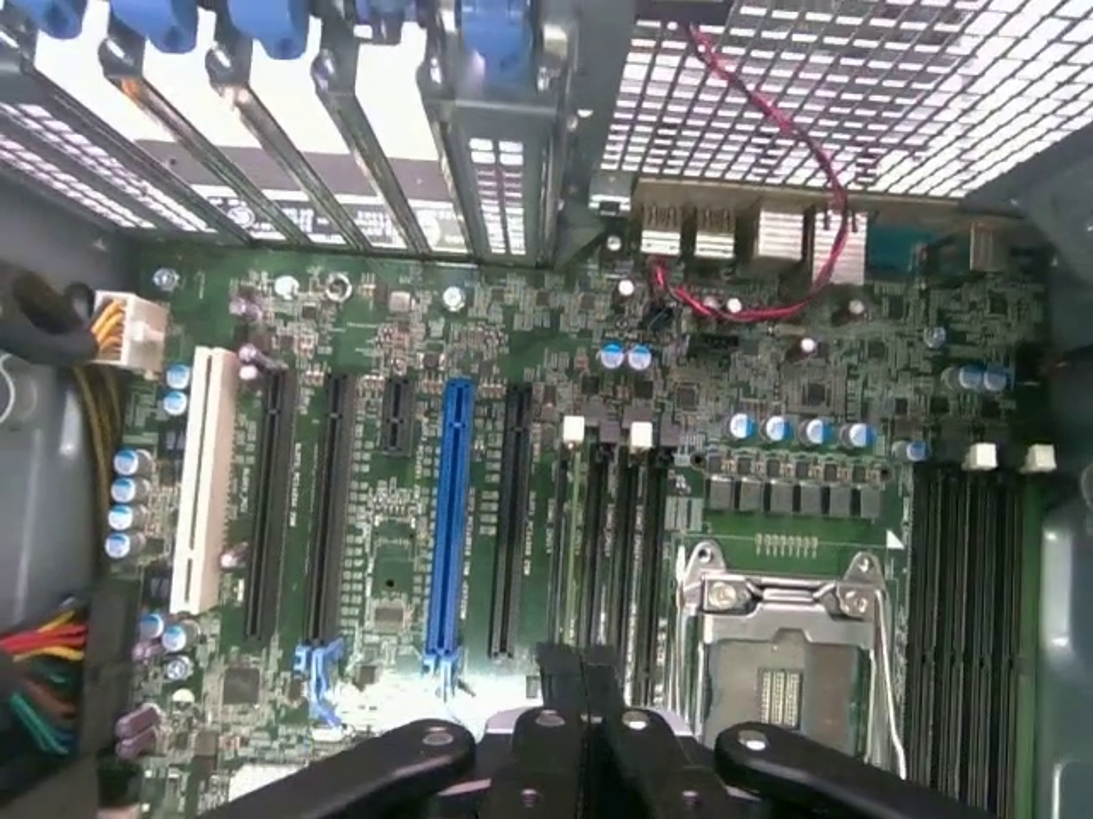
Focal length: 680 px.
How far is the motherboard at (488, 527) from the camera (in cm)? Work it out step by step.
True size ≈ 27.6 cm
Edge pixels: (116, 532), (926, 523)
Size in the image = √((926 - 116)² + (532 - 523)²) = 810 px
Depth = focal length · true size / size in the image = 680 · 27.6 / 810 = 23.2 cm
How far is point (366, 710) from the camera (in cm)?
22.5
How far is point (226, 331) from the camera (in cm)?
23.2
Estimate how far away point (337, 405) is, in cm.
22.2
